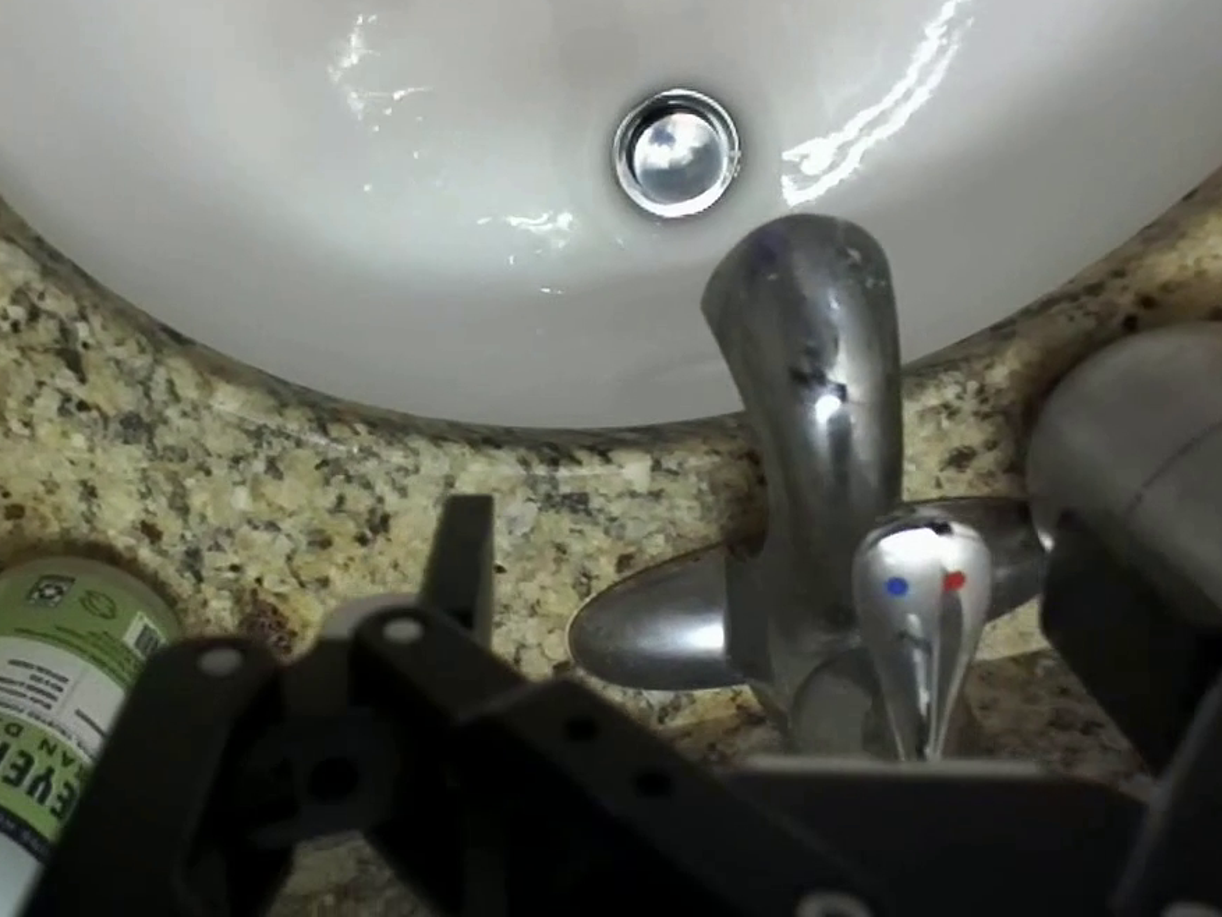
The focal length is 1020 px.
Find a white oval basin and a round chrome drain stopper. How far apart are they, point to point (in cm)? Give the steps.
White oval basin: at (286, 106), depth ≈ 28.3 cm
Round chrome drain stopper: at (676, 152), depth ≈ 30.2 cm
Offset across the image ≈ 11.0 cm
Depth offset = 30.2 - 28.3 = 1.9 cm
Straight-line distance = sqrt(offset across the image^2 + depth offset^2) = sqrt(11.0^2 + 1.9^2) = 11.2 cm
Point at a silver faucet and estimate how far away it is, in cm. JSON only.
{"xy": [725, 619], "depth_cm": 32.3}
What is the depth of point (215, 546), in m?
0.326
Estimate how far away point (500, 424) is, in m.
0.320
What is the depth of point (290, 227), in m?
0.298
